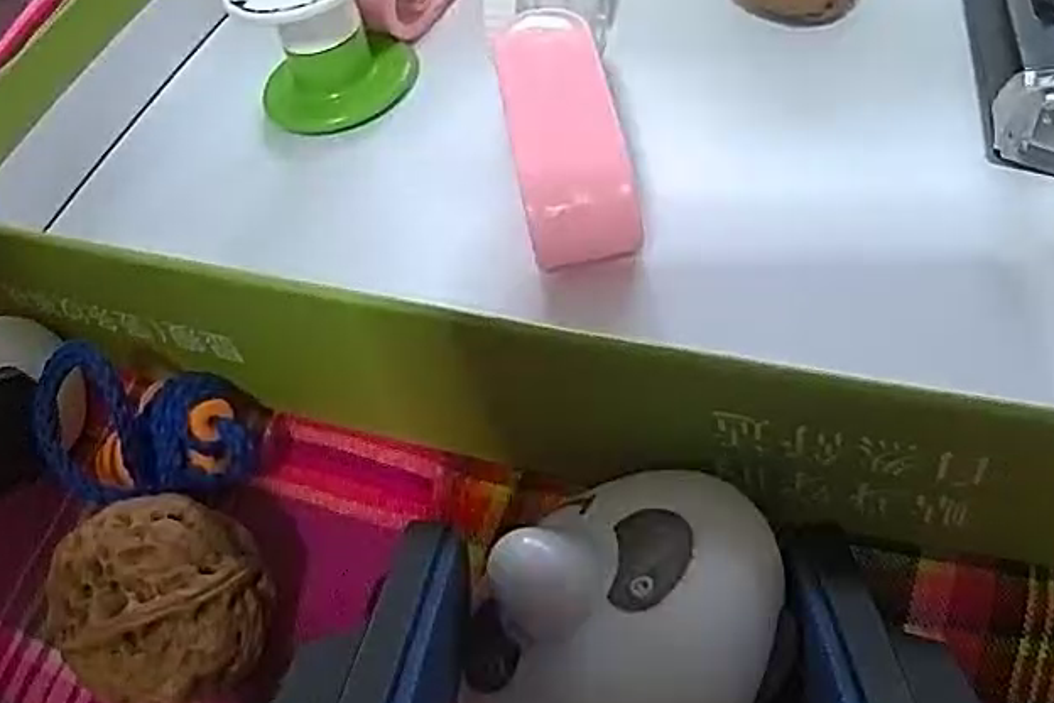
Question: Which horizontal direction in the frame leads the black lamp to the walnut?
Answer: left

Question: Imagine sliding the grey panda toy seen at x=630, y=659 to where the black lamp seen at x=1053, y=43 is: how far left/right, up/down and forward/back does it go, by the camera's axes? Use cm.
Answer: 7.5 cm right, then 8.1 cm up, then 6.2 cm forward

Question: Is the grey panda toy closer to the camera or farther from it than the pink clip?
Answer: closer

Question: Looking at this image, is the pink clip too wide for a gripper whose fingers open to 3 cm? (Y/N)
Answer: N

